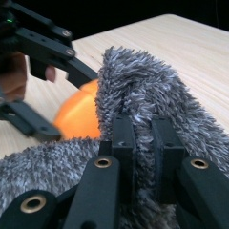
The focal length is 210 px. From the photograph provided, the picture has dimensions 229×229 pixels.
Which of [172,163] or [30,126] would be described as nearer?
[172,163]

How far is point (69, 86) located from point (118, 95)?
11.77 inches

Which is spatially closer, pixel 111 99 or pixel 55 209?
pixel 55 209

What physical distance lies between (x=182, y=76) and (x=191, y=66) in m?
0.046

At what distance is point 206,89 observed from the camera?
0.345 m

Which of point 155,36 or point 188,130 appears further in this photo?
point 155,36

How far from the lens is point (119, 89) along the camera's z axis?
10.1cm

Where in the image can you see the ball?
(78, 119)

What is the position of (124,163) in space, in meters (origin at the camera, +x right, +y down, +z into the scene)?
(0.003, 0.017, 0.071)

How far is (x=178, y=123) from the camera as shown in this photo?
3.86 inches

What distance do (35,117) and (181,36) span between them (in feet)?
1.584

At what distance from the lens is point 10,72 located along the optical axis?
0.624 ft

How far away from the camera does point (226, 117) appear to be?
0.959ft

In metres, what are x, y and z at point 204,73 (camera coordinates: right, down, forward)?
(0.169, -0.078, 0.384)

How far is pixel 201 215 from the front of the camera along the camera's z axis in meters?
0.051

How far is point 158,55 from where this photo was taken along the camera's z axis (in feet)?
1.468

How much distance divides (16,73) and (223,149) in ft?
0.594

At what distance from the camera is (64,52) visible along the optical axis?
171 millimetres

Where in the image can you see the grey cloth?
(145, 85)
